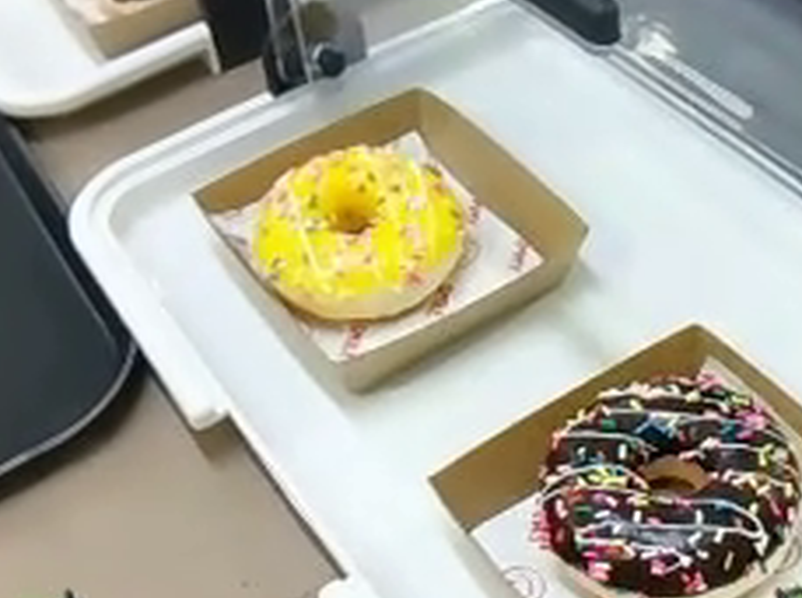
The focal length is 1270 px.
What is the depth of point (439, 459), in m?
0.49
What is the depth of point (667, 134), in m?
0.64
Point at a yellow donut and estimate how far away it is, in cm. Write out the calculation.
Location: (358, 232)
Endpoints: (257, 234), (464, 234)
Size in pixels = 464 − 257 = 207 px
Actual size ≈ 9.1 cm
Depth = focal length × actual size ÷ size in pixels = 1270 × 9.1 ÷ 207 = 55.8 cm
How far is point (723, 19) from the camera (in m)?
0.39
